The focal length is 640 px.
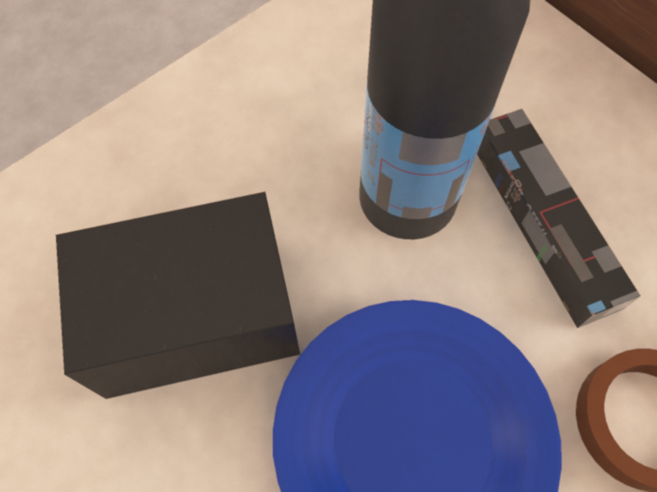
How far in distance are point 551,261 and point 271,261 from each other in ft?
0.76

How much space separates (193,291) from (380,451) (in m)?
0.18

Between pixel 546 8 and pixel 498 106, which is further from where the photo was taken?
pixel 546 8

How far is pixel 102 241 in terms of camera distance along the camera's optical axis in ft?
1.51

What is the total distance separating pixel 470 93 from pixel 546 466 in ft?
0.88

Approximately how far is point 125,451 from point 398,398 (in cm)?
21.1

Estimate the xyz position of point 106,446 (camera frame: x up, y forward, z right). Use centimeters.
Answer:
(-15.2, 48.5, -16.9)

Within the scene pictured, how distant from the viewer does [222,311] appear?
1.437ft

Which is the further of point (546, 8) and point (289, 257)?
point (546, 8)

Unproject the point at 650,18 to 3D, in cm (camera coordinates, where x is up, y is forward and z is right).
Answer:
(21.2, 59.5, 30.0)

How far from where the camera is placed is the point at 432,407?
489 mm

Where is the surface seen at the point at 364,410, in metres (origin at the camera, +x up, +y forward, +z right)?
(-0.126, 0.489, 0.027)

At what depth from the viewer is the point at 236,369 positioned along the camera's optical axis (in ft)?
1.67

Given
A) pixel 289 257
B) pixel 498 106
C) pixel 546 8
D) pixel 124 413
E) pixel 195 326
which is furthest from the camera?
pixel 546 8

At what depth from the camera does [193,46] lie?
60.98 inches

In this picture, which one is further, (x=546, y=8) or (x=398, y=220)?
(x=546, y=8)

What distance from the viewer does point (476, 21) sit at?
331 millimetres

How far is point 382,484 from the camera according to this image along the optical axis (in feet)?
1.53

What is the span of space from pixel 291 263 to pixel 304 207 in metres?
0.06

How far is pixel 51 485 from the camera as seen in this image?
0.47m

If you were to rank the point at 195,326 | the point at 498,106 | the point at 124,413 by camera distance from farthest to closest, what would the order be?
the point at 498,106 → the point at 124,413 → the point at 195,326

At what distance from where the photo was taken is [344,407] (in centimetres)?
49.0

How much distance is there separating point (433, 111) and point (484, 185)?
0.20 m
